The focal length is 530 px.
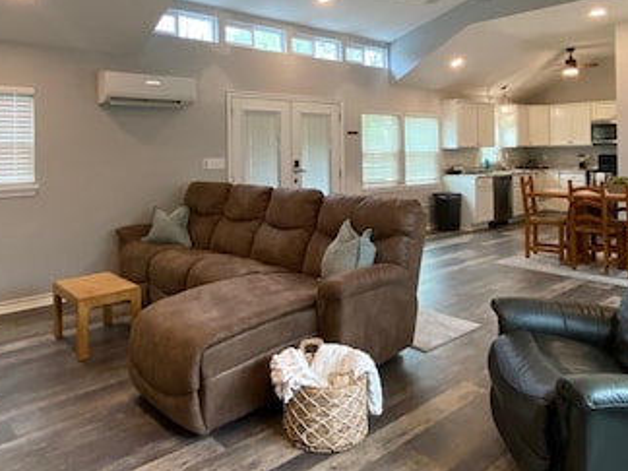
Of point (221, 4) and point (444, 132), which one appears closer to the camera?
point (221, 4)

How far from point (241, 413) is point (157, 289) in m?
1.99

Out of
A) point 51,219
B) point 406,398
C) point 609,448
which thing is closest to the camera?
point 609,448

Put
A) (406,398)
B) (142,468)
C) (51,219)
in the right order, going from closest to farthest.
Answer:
(142,468) < (406,398) < (51,219)

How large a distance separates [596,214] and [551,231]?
2253 mm

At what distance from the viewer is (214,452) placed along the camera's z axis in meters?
2.62

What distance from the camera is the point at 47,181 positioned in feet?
15.6

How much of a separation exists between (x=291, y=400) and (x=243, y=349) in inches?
14.2

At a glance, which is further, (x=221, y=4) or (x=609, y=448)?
(x=221, y=4)

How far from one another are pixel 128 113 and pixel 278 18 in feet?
7.69

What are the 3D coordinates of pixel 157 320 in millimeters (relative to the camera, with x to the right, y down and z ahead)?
(-829, 422, 2909)

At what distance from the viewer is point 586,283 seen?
5.31 meters

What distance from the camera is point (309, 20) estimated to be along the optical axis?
647 centimetres

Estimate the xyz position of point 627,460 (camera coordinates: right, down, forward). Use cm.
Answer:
(100, 70, 185)

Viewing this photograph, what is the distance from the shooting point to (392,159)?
319 inches

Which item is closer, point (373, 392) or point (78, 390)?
point (373, 392)

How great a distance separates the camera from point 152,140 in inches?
212

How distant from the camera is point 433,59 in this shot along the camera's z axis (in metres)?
7.48

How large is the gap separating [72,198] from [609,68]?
30.2 ft

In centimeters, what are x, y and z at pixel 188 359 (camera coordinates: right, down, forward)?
(-59, 56, 262)

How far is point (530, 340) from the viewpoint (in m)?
2.50

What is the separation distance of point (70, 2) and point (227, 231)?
2312mm

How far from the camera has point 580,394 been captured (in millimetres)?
1818
